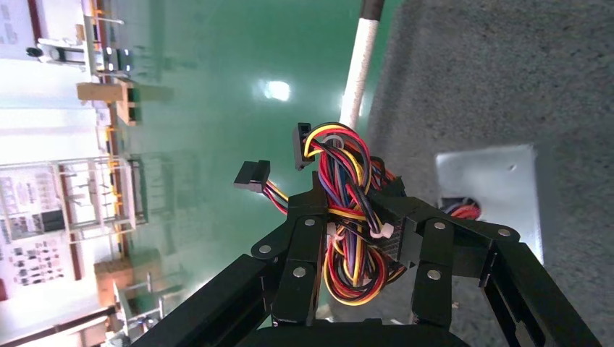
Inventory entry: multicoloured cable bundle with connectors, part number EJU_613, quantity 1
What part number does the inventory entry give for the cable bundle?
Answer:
The part number is EJU_613.
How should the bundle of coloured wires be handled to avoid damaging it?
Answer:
Gently, without pulling the wires
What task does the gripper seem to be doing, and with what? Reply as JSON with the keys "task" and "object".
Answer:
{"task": "gripping or moving", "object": "bundle of coloured cables"}
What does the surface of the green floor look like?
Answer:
Smooth and glossy
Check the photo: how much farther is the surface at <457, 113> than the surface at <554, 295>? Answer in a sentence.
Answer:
Seen from the camera, the surface at <457, 113> lies further off than the surface at <554, 295> by about 34.5 cm.
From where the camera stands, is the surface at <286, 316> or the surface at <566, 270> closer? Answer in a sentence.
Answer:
Measured from the camera, the closer of the surface at <286, 316> and the surface at <566, 270> is the surface at <286, 316>.
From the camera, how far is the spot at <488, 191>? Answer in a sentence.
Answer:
The distance between the lens and the spot at <488, 191> is 41.5 cm.
